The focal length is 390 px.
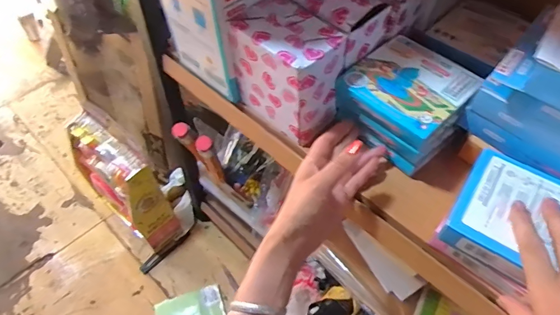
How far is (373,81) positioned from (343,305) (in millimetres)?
381

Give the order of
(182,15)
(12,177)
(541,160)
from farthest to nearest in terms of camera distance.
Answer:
1. (12,177)
2. (182,15)
3. (541,160)

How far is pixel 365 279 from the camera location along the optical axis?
0.64 meters

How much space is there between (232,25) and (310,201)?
0.703 ft

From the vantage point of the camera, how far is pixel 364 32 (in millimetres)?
429

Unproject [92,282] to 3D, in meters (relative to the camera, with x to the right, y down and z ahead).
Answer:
(-0.445, 0.298, 0.926)

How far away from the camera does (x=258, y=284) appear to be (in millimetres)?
369

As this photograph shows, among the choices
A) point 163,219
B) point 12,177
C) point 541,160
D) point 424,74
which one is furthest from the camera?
point 12,177

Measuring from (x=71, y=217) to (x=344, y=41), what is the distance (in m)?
0.90

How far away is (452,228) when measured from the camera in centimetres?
35.0

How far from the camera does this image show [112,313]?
0.89 meters

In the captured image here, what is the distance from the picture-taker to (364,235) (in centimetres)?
67.0

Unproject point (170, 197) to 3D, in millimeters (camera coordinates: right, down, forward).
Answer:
(-285, 103, 1015)

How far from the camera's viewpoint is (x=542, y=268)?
30.7 centimetres

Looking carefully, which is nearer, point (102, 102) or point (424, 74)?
point (424, 74)

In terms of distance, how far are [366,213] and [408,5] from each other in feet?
0.83

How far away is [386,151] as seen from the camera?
45.0 cm

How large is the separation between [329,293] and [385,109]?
373 millimetres

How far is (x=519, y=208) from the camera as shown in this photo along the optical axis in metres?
0.34

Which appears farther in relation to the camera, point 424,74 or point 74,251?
point 74,251

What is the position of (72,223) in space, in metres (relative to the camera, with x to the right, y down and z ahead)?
(-0.536, 0.170, 1.007)

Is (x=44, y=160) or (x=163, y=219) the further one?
(x=44, y=160)

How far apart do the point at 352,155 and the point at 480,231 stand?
13.1cm
